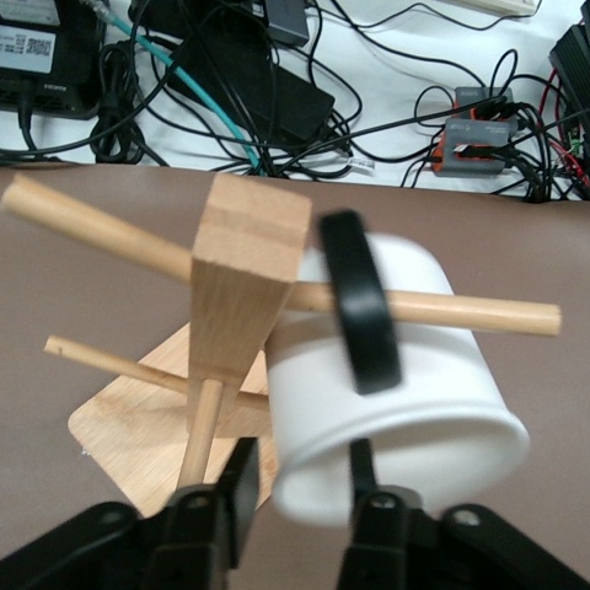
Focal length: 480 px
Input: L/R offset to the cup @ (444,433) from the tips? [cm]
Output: right by 5.6 cm
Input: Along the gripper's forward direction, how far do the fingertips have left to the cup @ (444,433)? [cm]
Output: 3.1 cm
